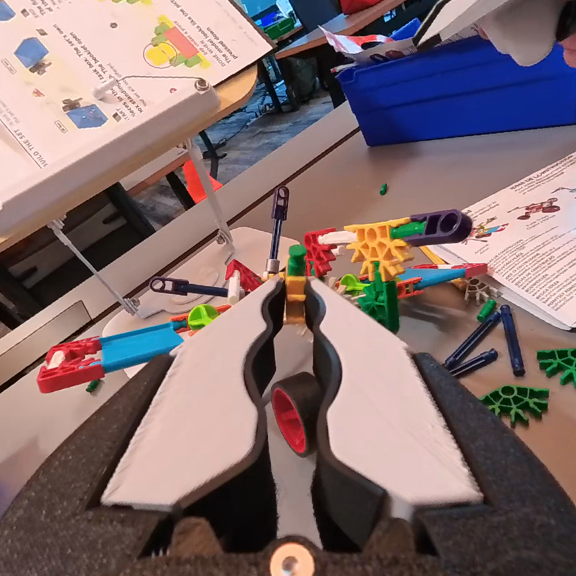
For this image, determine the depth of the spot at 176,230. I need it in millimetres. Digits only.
652
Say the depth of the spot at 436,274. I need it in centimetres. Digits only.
26.1
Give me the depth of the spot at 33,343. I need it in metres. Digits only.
0.536
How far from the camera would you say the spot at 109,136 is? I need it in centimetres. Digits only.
31.7
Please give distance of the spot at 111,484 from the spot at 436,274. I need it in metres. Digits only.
0.241
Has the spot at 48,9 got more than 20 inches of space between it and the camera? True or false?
false
